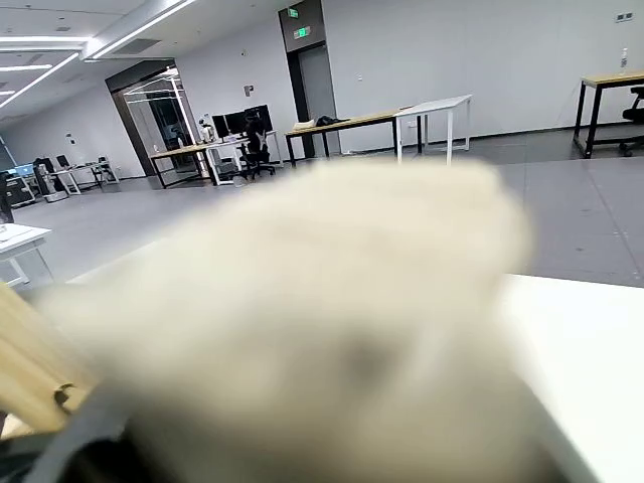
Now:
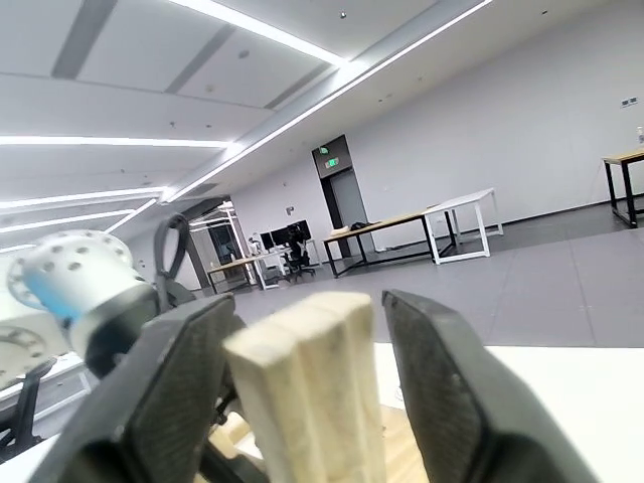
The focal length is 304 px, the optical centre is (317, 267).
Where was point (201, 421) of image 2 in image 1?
on the gripper
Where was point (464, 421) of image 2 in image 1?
on the gripper
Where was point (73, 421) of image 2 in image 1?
on the gripper
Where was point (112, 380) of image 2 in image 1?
on the gripper
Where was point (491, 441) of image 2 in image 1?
on the gripper
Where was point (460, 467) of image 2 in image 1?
on the gripper
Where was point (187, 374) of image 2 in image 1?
on the gripper
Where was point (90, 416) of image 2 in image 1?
on the gripper
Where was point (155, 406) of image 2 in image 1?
on the gripper
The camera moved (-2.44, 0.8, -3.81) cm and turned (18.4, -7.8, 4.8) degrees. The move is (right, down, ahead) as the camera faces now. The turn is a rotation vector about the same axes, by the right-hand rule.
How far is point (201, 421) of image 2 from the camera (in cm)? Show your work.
Match in image 1: it moves with the camera, so can't triangulate
Depth by eye ≈ 7.5 cm
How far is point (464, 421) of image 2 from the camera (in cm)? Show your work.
Match in image 1: it moves with the camera, so can't triangulate
Depth by eye ≈ 5.7 cm
